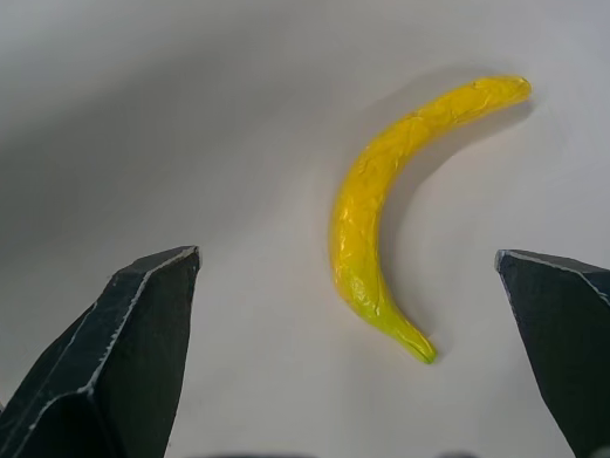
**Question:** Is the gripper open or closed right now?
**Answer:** It's open.

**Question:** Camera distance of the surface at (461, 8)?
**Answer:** about 26.2cm

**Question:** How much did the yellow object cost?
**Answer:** Can't tell from the photo.

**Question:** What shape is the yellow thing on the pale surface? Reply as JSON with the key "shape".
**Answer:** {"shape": "curved crescent"}

